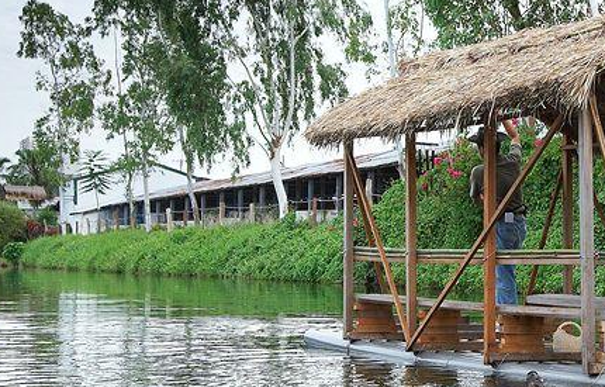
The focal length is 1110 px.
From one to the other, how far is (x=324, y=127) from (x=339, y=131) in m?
0.57

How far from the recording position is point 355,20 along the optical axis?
41591 millimetres

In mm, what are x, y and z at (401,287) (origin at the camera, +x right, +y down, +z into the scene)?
(2307, 2190, 25607)

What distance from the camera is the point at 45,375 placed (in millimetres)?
12057

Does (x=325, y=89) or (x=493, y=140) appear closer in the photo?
(x=493, y=140)

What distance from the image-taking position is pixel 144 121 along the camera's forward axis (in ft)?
166

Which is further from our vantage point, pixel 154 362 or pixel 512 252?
pixel 154 362

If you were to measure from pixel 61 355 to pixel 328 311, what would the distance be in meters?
8.35

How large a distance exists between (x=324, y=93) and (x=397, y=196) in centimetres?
1163

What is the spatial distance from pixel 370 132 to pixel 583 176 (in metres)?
3.09

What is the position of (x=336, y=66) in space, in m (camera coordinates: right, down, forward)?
(1.39, -5.03, 44.18)

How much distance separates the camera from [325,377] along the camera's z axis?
36.8 feet

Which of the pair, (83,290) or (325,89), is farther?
(325,89)

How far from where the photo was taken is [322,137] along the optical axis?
43.9 ft

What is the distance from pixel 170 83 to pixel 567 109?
33.9 m

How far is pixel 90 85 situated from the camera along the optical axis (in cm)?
6103

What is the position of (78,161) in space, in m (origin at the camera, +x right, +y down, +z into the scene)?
(-13.85, -1.99, 70.19)

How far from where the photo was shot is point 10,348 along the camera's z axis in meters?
15.2

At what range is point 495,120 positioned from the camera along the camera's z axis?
10.9 metres

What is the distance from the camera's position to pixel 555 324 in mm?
13775

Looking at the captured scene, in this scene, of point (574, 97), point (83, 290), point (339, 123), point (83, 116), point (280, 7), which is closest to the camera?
point (574, 97)

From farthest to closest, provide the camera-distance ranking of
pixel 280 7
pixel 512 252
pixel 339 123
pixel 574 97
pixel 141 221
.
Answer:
pixel 141 221 > pixel 280 7 > pixel 339 123 > pixel 512 252 > pixel 574 97

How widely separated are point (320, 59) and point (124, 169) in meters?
17.2
